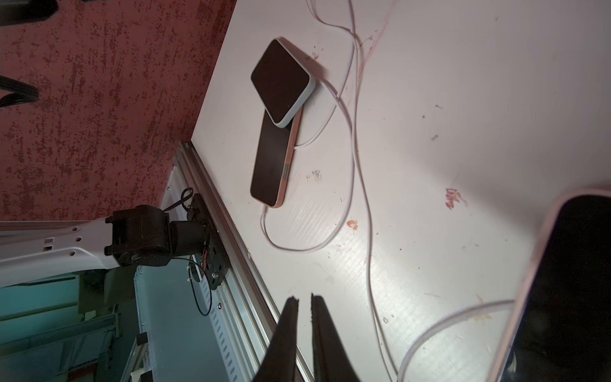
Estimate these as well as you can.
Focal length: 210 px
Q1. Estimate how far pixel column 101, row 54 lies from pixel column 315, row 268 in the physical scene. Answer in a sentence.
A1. They're about 58.0 cm apart.

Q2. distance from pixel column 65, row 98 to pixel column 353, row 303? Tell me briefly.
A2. 65.8 cm

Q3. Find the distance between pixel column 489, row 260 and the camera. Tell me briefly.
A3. 15.2 cm, roughly.

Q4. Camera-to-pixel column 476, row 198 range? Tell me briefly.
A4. Looks like 16.0 cm.

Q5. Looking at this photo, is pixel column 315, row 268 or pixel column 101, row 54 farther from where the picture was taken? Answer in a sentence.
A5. I think pixel column 101, row 54.

